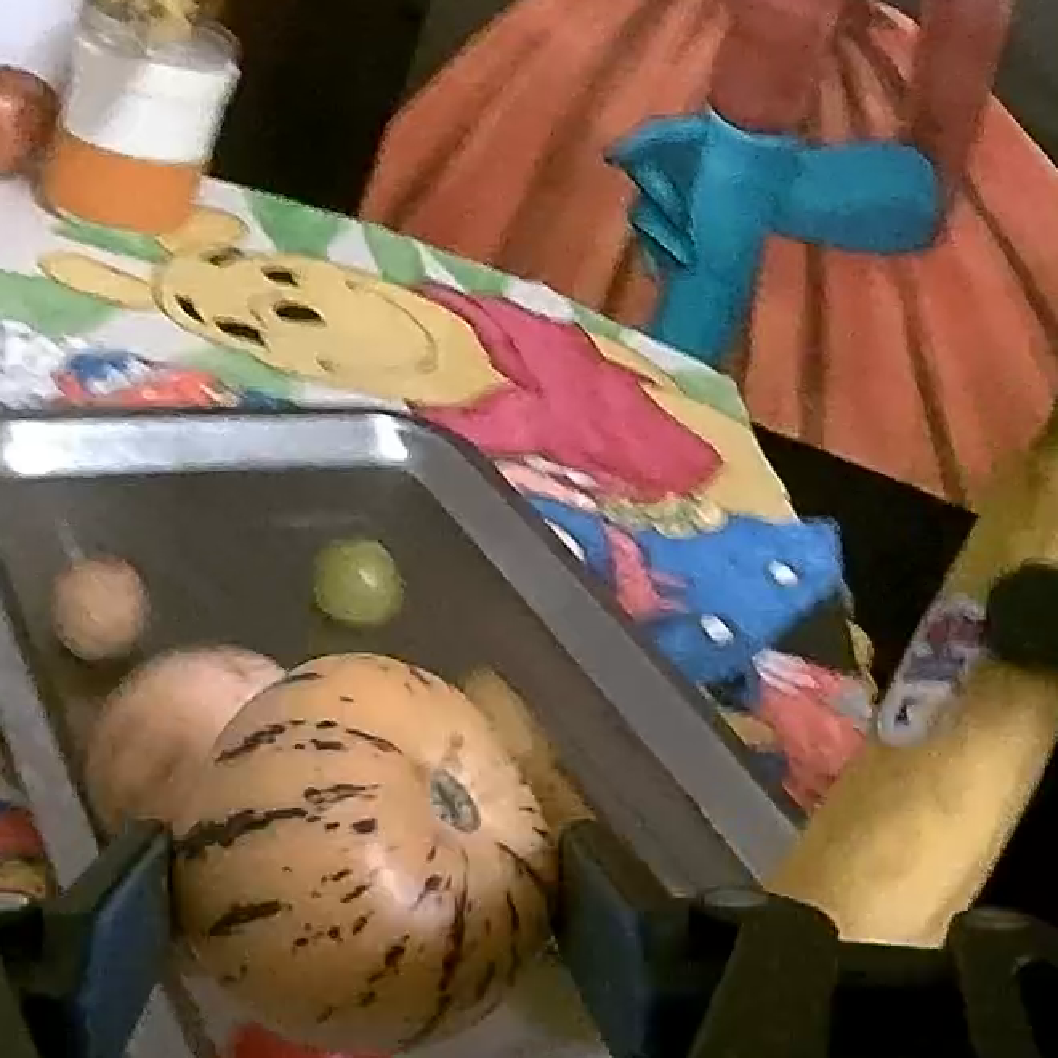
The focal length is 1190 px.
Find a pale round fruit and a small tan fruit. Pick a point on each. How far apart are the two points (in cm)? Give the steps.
Pale round fruit: pixel (161, 731), depth: about 23.7 cm
Small tan fruit: pixel (96, 605), depth: about 30.1 cm
Offset across the image: about 3.6 cm
Depth offset = 30.1 - 23.7 = 6.4 cm
Straight-line distance = sqrt(offset across the image^2 + depth offset^2) = sqrt(3.6^2 + 6.4^2) = 7.3 cm
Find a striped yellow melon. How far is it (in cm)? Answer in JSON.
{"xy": [361, 853], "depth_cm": 12.2}
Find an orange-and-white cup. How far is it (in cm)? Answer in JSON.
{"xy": [140, 114], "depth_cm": 54.0}
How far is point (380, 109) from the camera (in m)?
0.84
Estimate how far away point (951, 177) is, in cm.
78.8
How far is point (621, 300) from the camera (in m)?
0.88
